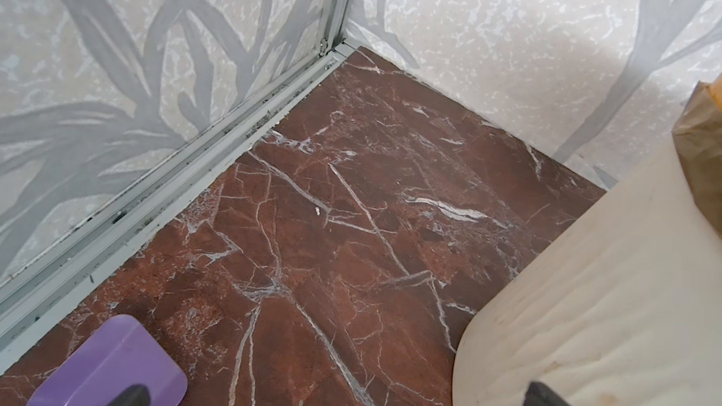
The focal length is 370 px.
Input: Were the purple scraper at column 104, row 371 exchanged with an item placed at the very middle of the picture, in which direction, right or left, would the item be carried?
[A] right [B] left
Output: B
Input: Is the purple scraper at column 104, row 371 more or less of a hazard to an arm working on the right side of the view than to one on the left?
[A] less [B] more
Output: A
